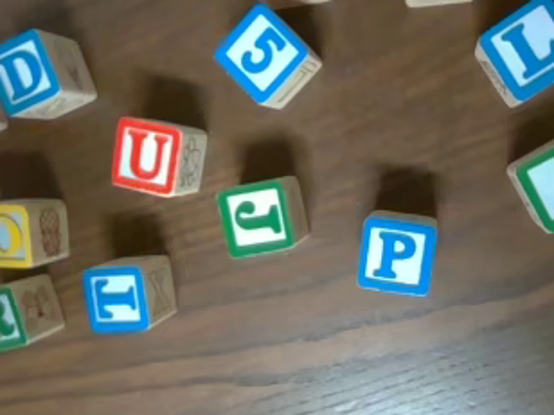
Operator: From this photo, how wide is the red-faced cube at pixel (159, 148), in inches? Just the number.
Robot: 1.5
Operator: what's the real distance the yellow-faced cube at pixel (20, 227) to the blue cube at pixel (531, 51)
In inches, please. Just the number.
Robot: 9.3
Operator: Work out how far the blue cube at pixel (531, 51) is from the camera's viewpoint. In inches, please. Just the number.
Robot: 8.7
